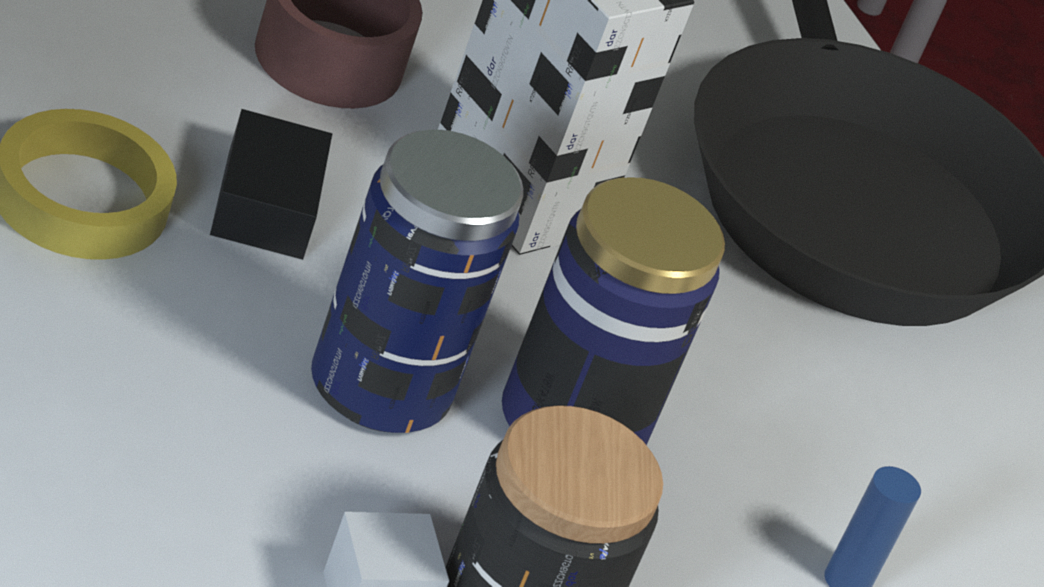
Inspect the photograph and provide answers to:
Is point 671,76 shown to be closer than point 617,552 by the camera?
No

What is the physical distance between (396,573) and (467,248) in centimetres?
16.9

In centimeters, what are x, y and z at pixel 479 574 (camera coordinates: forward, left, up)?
(146.6, 2.0, -13.6)

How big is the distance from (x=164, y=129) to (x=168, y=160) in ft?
0.20

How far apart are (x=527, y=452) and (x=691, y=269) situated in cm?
14.8

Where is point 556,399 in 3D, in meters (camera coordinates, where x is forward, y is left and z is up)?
(1.586, -0.018, -0.056)

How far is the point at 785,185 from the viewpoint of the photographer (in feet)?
6.10

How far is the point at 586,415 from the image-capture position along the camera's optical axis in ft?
4.86

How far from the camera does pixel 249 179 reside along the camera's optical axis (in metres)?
1.67

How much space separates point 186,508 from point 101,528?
0.05 metres

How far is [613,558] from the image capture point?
1442 millimetres

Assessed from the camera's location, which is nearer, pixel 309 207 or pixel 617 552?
pixel 617 552

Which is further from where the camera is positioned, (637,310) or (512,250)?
(512,250)

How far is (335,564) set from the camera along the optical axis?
1492mm

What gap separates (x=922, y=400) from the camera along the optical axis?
5.730 ft

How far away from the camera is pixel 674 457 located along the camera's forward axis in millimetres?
1648

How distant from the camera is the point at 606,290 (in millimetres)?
1534
